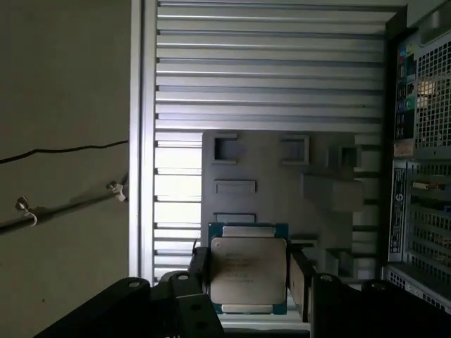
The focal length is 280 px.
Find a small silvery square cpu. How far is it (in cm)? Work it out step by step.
Pixel: (248, 267)
Endpoints: (248, 223), (248, 313)
Apparent span = 313 - 223 = 90 px
Physical span ≈ 5.0 cm
Distance = focal length × physical span / apparent span = 280 × 5.0 / 90 = 15.6 cm
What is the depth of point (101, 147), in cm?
121.4
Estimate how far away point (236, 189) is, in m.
0.39
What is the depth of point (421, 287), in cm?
32.5
